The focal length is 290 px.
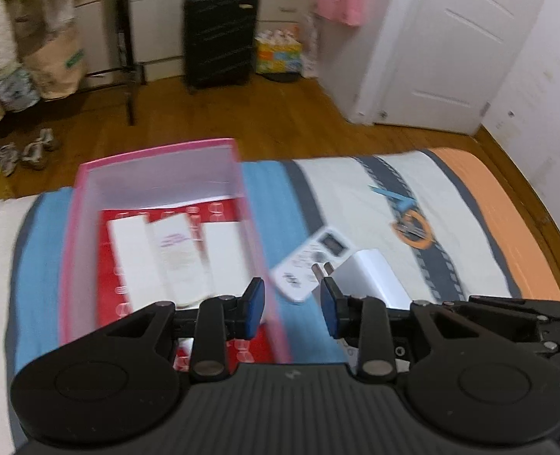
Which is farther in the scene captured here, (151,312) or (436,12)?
(436,12)

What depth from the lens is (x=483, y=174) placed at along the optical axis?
57.8cm

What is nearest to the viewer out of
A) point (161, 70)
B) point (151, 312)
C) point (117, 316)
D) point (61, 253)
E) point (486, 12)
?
point (151, 312)

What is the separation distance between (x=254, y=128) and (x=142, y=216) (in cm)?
98.5

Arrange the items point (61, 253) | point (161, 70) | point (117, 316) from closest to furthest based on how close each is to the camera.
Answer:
1. point (117, 316)
2. point (61, 253)
3. point (161, 70)

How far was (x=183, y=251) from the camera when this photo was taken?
34.2 cm

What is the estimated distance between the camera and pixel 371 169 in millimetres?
520

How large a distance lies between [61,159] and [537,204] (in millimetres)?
2502

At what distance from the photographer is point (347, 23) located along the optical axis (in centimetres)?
103.9

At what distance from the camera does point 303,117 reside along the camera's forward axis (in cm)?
133.1

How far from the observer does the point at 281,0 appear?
1239mm

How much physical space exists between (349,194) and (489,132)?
169.4 centimetres

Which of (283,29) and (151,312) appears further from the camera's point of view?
(283,29)

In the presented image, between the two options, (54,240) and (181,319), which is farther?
(54,240)

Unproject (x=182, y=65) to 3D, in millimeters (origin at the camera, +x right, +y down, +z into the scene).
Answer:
(-558, -899, 1367)

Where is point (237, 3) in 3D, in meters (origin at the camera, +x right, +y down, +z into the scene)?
(-0.206, -1.013, 1.008)

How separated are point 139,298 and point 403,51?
1.353 meters

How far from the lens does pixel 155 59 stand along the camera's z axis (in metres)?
1.262

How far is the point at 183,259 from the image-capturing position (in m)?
0.337

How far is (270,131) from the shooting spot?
123.8 centimetres

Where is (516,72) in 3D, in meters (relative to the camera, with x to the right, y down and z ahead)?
(1.415, -0.922, 1.086)

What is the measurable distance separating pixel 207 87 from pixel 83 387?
5.169ft

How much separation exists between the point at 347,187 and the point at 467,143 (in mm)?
1591
